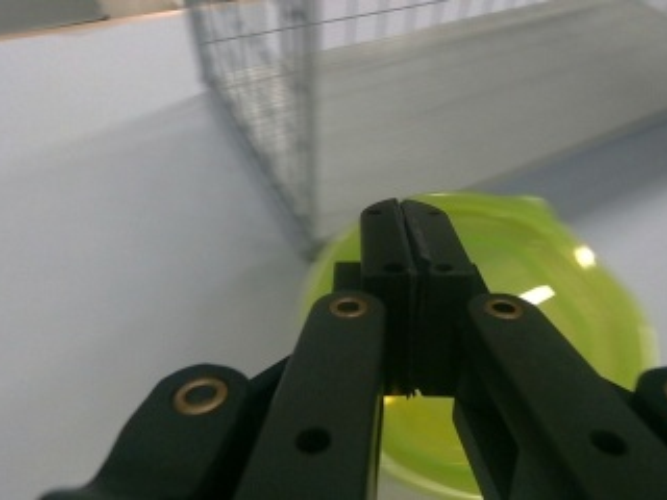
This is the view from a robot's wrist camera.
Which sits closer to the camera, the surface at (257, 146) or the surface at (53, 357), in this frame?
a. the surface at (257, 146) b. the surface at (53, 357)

b. the surface at (53, 357)

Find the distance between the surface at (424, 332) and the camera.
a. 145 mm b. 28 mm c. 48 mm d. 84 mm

d. 84 mm

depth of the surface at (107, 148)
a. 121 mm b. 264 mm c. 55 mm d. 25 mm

b. 264 mm

